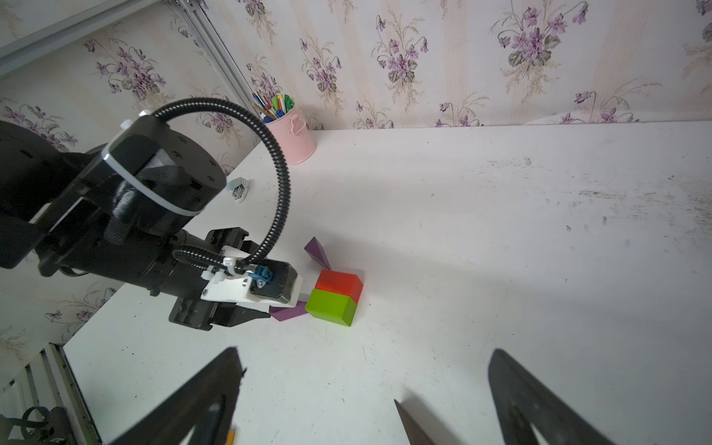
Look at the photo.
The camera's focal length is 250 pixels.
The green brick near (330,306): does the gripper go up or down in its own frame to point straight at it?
Down
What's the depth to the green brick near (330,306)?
0.331 m
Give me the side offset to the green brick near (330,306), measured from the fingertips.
Left: 0.039 m
